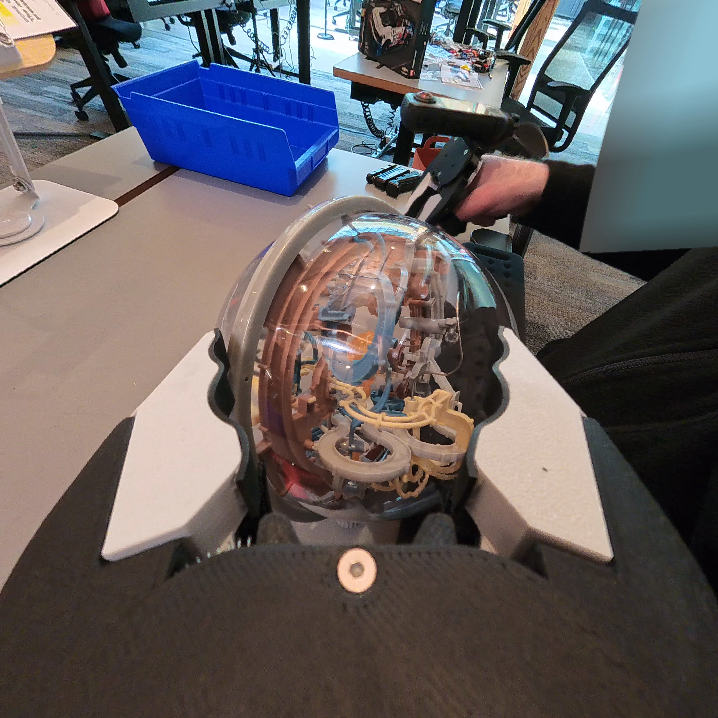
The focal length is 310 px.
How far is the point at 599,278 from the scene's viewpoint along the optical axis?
179.8cm

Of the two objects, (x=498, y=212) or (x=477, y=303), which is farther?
(x=498, y=212)

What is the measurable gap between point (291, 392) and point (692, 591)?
0.118m

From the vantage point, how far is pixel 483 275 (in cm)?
17.1

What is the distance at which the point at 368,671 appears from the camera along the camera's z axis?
40 mm

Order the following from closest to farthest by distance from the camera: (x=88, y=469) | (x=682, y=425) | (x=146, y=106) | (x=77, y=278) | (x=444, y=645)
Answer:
(x=444, y=645) < (x=88, y=469) < (x=682, y=425) < (x=77, y=278) < (x=146, y=106)

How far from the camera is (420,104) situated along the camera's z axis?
1.028 feet

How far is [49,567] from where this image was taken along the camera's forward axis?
0.054m

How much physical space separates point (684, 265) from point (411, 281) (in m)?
0.254

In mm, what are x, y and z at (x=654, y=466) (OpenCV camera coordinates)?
(194, 70, 203)

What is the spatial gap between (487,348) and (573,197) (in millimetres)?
350

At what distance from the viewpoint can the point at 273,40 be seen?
9.838 ft

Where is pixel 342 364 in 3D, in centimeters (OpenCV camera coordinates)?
(-0.7, 0.2, 13.4)

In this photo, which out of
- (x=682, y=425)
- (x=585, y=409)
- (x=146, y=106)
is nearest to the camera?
(x=682, y=425)

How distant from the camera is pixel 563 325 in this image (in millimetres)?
1538

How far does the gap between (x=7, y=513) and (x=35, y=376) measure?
12.6 centimetres

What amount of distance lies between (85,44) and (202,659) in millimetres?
2770

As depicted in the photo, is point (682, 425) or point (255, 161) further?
point (255, 161)

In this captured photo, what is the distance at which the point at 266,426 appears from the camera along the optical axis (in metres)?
0.132

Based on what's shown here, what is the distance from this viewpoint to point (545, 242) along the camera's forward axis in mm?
1949

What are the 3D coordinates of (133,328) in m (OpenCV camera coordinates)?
(-0.245, -0.034, 0.338)

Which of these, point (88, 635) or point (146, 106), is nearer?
point (88, 635)

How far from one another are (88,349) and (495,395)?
389 mm
